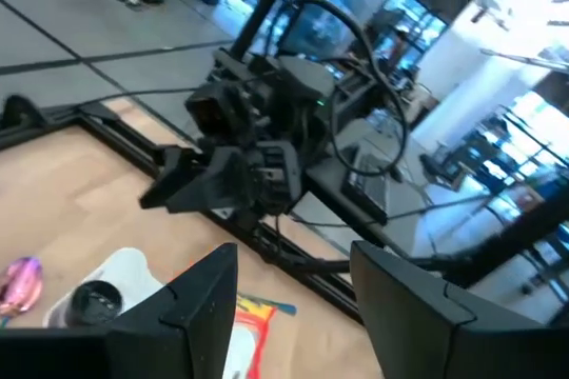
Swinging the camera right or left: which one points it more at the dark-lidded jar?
Left.

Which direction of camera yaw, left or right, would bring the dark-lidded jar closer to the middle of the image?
Left.

